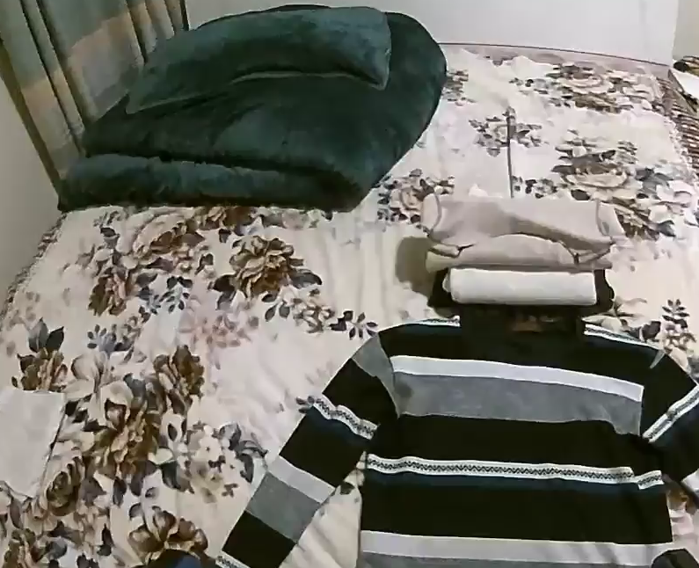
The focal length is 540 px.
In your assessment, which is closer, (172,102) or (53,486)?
(53,486)

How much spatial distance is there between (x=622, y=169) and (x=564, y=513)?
832 mm

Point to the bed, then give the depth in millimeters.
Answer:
(138, 361), 891 millimeters

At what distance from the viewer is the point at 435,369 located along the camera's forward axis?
781 millimetres

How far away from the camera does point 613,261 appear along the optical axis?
908 mm

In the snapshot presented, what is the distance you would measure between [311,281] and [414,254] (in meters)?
0.195

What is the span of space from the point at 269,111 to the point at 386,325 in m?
0.566

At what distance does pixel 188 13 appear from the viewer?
1.826 meters

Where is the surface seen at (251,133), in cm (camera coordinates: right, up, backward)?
(-21.1, 32.7, -111.8)

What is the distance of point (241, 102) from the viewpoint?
117.4 centimetres

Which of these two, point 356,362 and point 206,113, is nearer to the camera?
point 356,362

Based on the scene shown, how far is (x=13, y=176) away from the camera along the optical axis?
51.74 inches

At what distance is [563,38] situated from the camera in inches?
62.53

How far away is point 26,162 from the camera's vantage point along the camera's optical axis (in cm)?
136.2

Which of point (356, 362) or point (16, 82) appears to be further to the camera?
point (16, 82)

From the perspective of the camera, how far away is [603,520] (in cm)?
58.6

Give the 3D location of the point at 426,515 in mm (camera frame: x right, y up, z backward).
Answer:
(96, -295, -641)

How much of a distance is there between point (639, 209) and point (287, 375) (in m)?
0.773
